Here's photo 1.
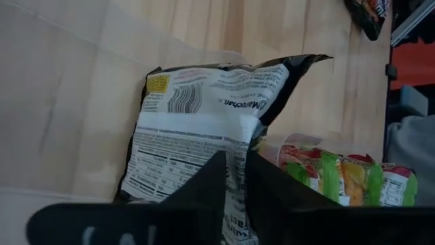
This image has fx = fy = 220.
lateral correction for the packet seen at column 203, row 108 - Left
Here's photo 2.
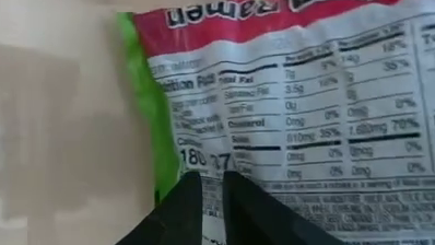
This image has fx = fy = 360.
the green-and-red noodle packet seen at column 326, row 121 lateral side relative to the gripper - Right
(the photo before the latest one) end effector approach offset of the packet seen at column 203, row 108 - 24 mm
